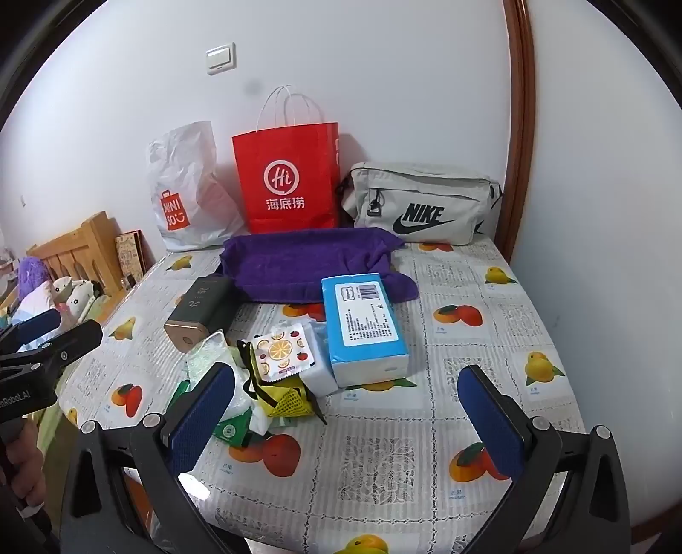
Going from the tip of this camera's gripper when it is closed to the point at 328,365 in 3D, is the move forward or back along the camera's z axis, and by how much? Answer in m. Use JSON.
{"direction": "forward", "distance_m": 0.162}

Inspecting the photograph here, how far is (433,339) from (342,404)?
0.544 feet

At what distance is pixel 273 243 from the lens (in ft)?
1.92

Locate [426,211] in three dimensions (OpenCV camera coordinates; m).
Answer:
(0.179, -0.176, 0.549)

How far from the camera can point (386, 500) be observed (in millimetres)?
199

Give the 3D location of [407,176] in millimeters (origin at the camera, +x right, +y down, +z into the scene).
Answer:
(135, -253, 538)

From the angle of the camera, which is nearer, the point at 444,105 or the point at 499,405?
the point at 499,405

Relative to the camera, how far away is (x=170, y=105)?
1.681 ft

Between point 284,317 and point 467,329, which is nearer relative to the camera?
point 467,329

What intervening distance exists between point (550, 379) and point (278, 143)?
678 millimetres

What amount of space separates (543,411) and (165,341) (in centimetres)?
59.3

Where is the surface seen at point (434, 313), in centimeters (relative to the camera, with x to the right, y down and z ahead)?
(14.3, 3.8, 41.1)

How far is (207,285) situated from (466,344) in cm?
41.7

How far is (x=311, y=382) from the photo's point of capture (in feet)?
0.91

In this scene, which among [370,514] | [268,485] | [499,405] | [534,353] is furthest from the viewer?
[534,353]

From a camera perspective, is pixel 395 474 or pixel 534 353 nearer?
pixel 395 474

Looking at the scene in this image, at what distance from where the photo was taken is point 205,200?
1.742 feet

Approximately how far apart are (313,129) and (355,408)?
52.7 cm

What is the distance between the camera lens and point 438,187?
1.768 ft

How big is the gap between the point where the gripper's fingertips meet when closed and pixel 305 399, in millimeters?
183

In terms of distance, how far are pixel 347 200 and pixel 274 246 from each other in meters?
0.20

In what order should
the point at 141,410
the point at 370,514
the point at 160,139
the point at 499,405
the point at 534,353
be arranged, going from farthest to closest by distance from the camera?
the point at 160,139 → the point at 534,353 → the point at 141,410 → the point at 370,514 → the point at 499,405

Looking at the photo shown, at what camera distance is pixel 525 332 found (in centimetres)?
36.3

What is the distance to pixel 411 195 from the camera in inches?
21.35

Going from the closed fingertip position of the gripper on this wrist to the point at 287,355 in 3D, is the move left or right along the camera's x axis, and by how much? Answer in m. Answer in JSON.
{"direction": "left", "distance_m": 0.067}

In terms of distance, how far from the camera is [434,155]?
60.9 centimetres

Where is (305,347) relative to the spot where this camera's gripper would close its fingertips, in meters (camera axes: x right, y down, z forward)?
(-0.048, 0.029, 0.164)
